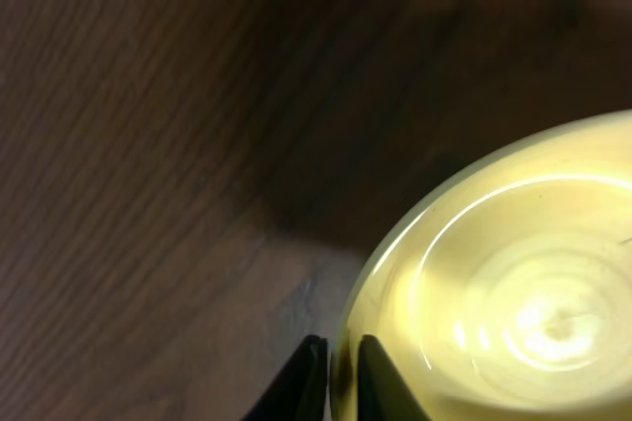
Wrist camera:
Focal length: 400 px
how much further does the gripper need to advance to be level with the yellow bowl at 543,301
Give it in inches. 0.9 inches
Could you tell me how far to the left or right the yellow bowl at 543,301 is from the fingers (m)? 0.059 metres to the right
